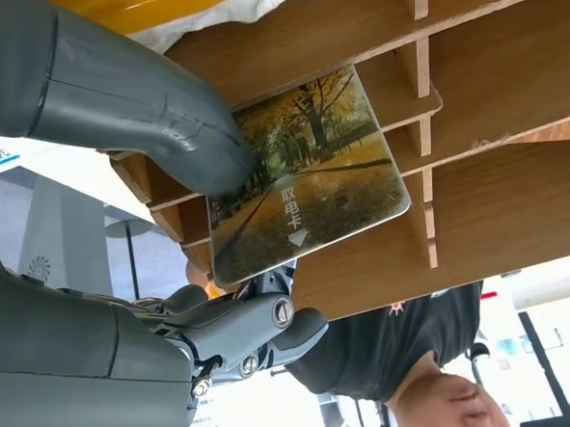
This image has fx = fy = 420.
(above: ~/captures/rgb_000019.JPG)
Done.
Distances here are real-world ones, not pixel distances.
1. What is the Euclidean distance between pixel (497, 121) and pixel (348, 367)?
About 598 millimetres.
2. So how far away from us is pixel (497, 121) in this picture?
About 150 millimetres.
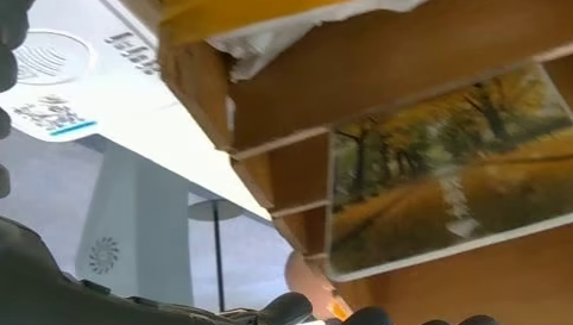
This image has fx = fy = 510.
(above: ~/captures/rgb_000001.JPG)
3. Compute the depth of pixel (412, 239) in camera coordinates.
About 93 millimetres.
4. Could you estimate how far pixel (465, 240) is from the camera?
About 88 millimetres.
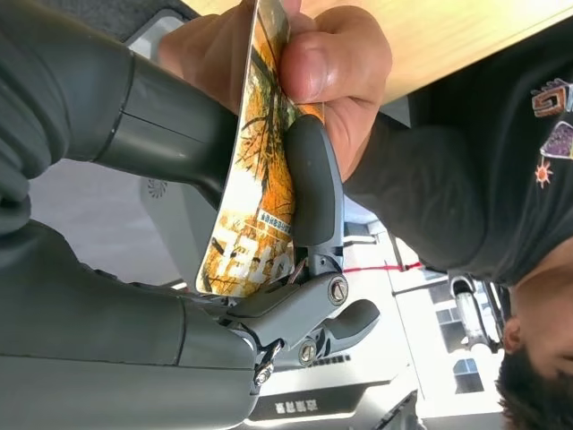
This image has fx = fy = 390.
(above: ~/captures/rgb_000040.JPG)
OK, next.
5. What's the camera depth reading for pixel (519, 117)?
About 518 millimetres.
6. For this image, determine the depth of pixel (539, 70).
About 514 millimetres.
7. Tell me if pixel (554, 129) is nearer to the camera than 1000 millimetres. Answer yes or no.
Yes.
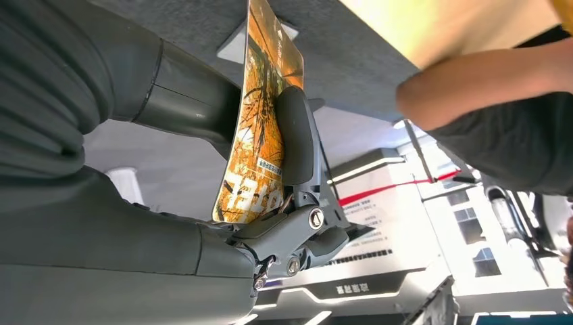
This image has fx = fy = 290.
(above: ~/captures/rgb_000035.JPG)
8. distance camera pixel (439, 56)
About 399 millimetres.
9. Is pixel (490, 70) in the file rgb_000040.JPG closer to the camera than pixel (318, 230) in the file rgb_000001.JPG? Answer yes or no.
No.
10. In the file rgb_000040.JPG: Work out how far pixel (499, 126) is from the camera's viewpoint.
About 520 millimetres.
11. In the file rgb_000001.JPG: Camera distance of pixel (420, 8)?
About 132 millimetres.
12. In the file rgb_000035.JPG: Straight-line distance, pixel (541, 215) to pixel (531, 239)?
About 138 millimetres.
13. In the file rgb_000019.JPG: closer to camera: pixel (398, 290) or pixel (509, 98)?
Pixel (509, 98).
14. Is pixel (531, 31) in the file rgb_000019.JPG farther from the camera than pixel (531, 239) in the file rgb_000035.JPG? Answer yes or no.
No.
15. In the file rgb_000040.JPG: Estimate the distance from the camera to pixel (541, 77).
About 515 millimetres.
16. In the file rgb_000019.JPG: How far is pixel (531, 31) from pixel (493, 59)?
About 15 millimetres.
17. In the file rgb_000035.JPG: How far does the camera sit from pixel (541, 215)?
About 1452 millimetres.
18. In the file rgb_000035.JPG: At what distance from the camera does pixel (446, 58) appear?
About 407 millimetres.
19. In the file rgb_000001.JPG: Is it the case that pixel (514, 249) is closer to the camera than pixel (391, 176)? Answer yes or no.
No.
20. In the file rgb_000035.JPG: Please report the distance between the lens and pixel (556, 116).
About 481 millimetres.
